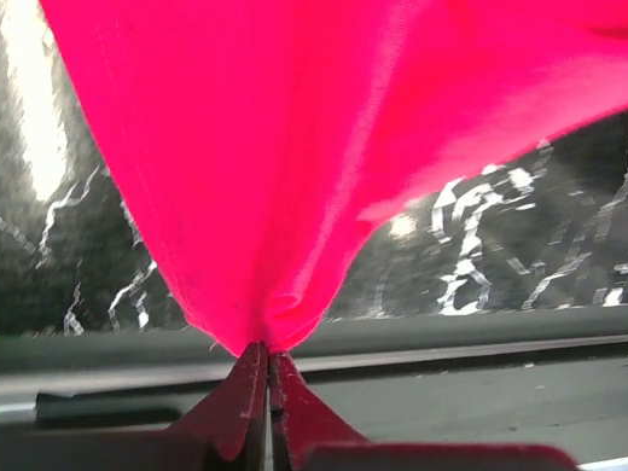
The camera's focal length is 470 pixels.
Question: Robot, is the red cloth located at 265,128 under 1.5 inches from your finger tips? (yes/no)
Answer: no

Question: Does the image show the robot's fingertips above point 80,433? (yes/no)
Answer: yes

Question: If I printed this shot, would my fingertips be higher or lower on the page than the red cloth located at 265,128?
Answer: lower

